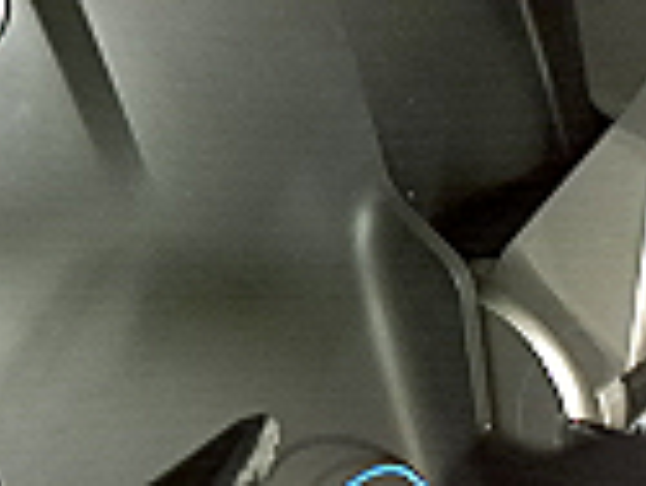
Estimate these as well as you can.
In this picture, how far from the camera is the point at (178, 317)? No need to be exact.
Around 21 centimetres.
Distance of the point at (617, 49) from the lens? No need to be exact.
Somewhere near 34 centimetres.
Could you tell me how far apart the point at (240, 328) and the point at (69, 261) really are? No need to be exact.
Straight line: 8 centimetres.
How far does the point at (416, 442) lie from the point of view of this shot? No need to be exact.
The depth is 27 centimetres.
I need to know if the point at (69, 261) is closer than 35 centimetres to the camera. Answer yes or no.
yes
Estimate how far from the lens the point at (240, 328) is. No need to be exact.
Roughly 22 centimetres.
